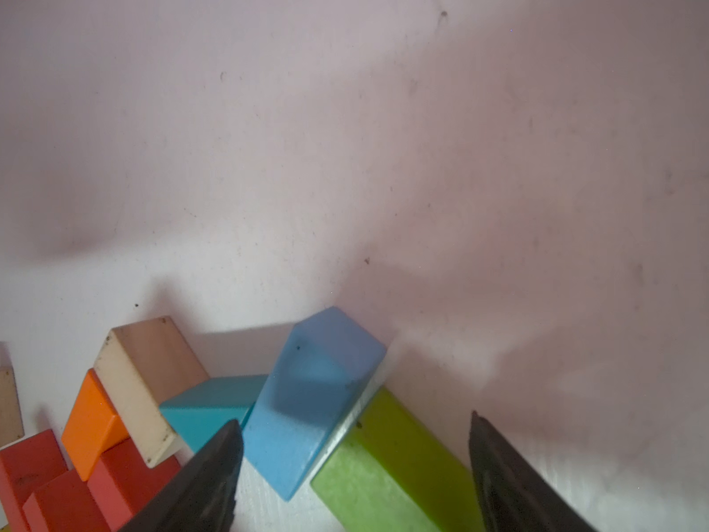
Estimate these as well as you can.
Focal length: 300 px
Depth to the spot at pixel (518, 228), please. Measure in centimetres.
9.7 centimetres
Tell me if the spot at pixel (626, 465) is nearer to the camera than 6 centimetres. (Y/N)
N
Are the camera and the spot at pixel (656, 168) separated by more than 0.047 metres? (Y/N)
Y
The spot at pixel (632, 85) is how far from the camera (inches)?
3.2 inches
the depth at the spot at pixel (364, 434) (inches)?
4.0 inches
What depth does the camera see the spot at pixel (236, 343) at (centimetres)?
15.0 centimetres
